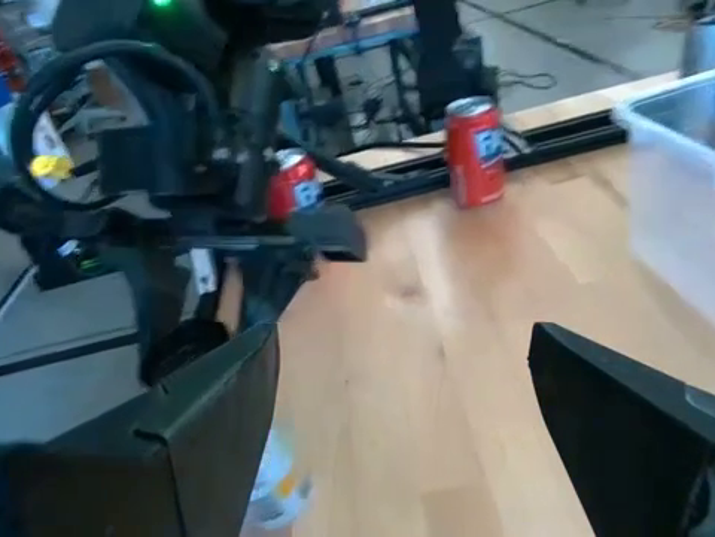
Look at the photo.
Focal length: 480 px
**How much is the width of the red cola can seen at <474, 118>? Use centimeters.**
Approximately 6.7 cm.

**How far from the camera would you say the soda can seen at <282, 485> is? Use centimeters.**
The camera is 33.4 cm from the soda can seen at <282, 485>.

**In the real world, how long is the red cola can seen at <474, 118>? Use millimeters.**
It's about 130 mm long.

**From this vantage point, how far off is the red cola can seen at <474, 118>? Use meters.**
Roughly 0.569 m.

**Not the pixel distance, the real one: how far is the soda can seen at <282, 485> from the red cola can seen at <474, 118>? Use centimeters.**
I'd say 44.5 cm.

